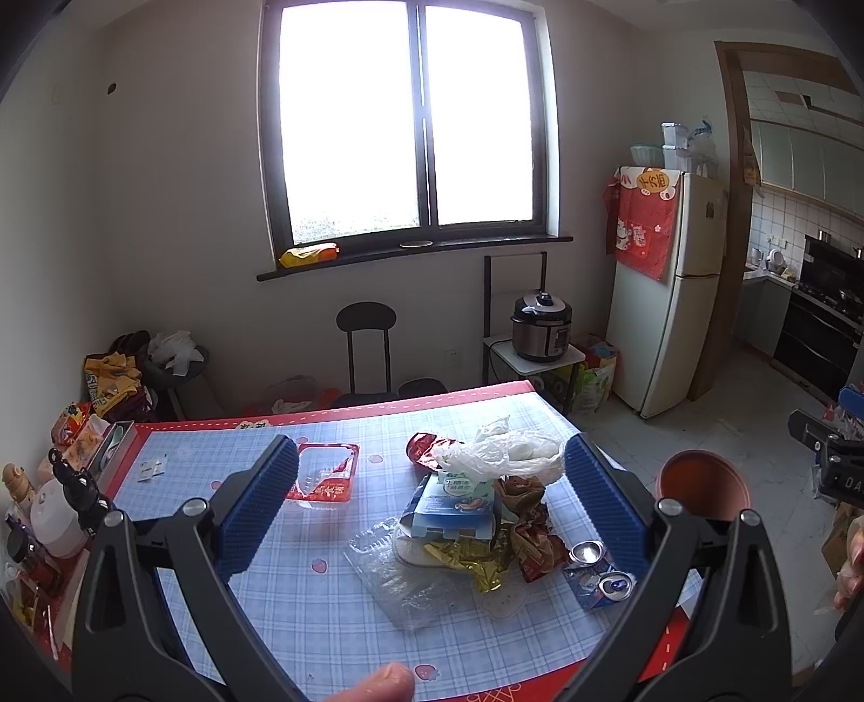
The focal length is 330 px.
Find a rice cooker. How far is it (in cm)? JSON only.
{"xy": [541, 318], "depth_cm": 137.0}
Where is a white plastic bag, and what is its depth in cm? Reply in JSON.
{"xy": [499, 452], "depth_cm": 42.6}
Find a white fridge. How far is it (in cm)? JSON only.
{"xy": [658, 320], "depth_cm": 143.1}
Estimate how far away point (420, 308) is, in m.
1.578
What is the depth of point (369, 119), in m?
1.247
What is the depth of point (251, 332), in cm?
135.0
